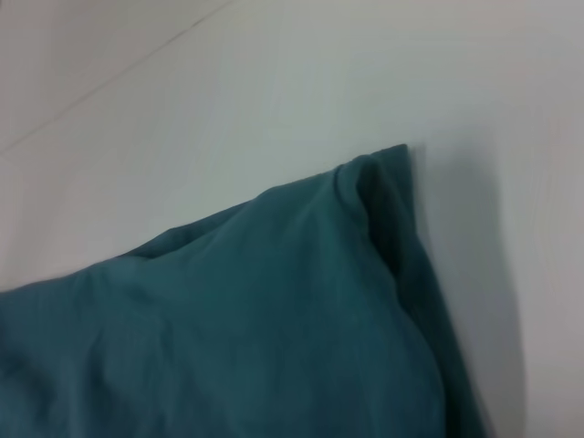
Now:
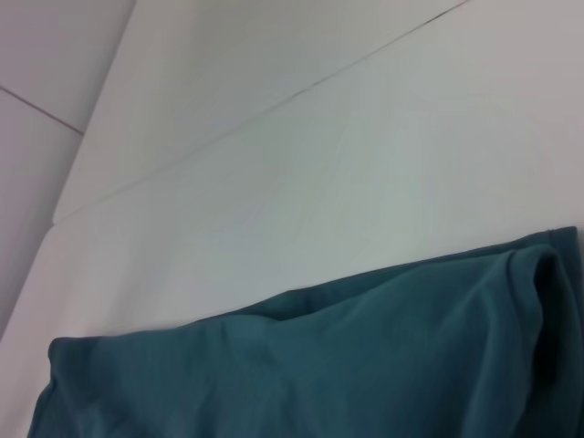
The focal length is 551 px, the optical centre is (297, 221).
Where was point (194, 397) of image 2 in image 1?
[82, 338]
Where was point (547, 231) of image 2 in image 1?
[379, 147]
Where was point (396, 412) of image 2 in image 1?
[251, 320]
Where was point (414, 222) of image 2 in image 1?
[277, 152]
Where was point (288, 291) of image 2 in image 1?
[169, 230]
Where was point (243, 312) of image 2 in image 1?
[128, 254]
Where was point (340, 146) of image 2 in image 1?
[214, 86]
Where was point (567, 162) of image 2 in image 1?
[398, 85]
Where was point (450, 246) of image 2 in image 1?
[305, 171]
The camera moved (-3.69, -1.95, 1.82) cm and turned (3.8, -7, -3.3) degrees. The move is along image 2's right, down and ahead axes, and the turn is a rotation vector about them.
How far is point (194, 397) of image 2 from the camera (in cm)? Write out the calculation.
Same point in image 1: (82, 338)
Lens distortion: small
Without the rotation = (82, 338) rotated by (-3.8, 7, 3.3) degrees = (147, 361)
Parallax in x = 147 - 194 = -47 px
Pixels from centre = 147 - 297 = -150 px
Depth = (focal length * move right - pixels from centre * move ahead) / parallax = (551 * (-3.69) - (-150) * 1.82) / (-47) = (-2033.19 - (-273)) / (-47) = -1760.19 / (-47) = 37.5 cm
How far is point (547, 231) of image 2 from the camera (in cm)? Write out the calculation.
Same point in image 1: (379, 147)
Lens distortion: small
Without the rotation = (379, 147) rotated by (-3.8, 7, 3.3) degrees = (452, 189)
Parallax in x = 452 - 547 = -95 px
Pixels from centre = 452 - 297 = 155 px
Depth = (focal length * move right - pixels from centre * move ahead) / parallax = (551 * (-3.69) - 155 * 1.82) / (-95) = (-2033.19 - 282.1) / (-95) = -2315.29 / (-95) = 24.4 cm
